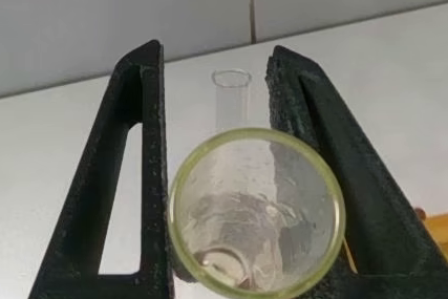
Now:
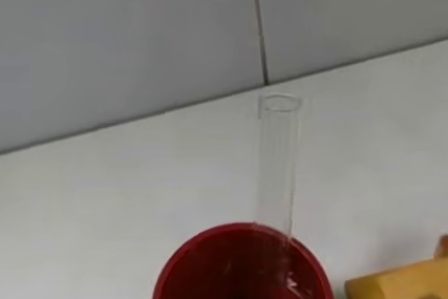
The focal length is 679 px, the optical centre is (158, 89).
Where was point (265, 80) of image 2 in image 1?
[253, 38]
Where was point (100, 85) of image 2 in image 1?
[92, 39]
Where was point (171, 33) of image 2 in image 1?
out of view
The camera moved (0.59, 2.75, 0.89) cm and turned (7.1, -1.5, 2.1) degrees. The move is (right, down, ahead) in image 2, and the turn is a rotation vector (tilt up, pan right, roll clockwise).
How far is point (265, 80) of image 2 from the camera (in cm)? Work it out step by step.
Match in image 1: (253, 38)
Lens distortion: small
With the camera's turn undone = (253, 38) rotated by (-7.1, 1.5, -2.1) degrees = (271, 118)
Parallax in y = 118 − 80 = 38 px
Pixels from centre = 118 − 89 = 29 px
Depth = (focal length × move down − pixels from centre × move ahead) ÷ parallax = (679 × 2.75 − 29 × 0.89) ÷ 38 = (1867.25 − 25.81) ÷ 38 = 1841.44 ÷ 38 = 48.5 cm
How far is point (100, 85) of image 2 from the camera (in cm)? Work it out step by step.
Match in image 1: (92, 39)
Lens distortion: small
With the camera's turn undone = (92, 39) rotated by (-7.1, 1.5, -2.1) degrees = (110, 125)
Parallax in y = 125 − 85 = 40 px
Pixels from centre = 125 − 89 = 36 px
Depth = (focal length × move down − pixels from centre × move ahead) ÷ parallax = (679 × 2.75 − 36 × 0.89) ÷ 40 = (1867.25 − 32.04) ÷ 40 = 1835.21 ÷ 40 = 45.9 cm
